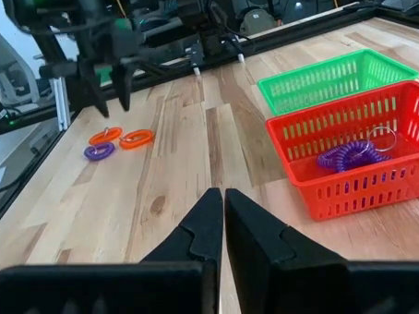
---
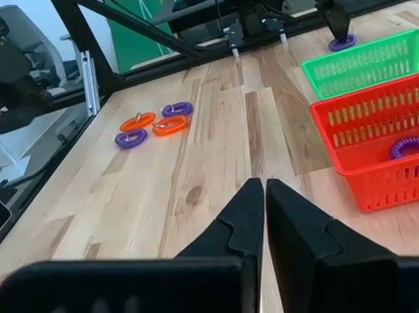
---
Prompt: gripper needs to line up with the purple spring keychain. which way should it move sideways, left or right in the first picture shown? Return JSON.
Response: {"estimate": "right"}

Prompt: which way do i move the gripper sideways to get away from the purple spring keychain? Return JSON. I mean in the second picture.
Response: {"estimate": "right"}

